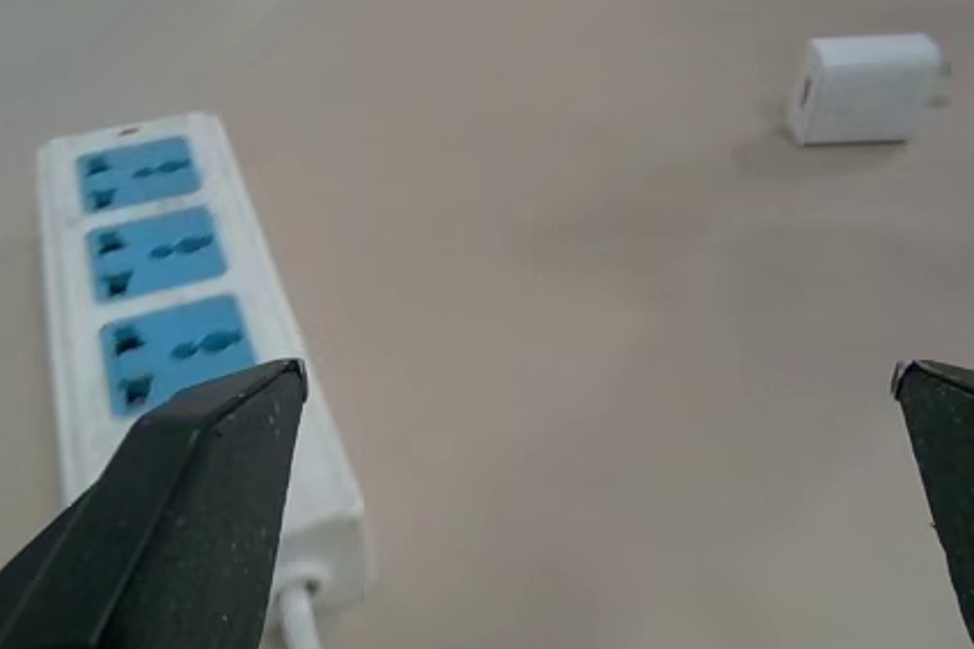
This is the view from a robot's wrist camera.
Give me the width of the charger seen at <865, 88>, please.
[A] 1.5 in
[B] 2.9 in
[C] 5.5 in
A
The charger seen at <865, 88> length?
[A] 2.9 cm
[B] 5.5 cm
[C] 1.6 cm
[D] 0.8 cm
B
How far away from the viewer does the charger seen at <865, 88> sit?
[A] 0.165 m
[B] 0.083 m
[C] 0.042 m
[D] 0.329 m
D
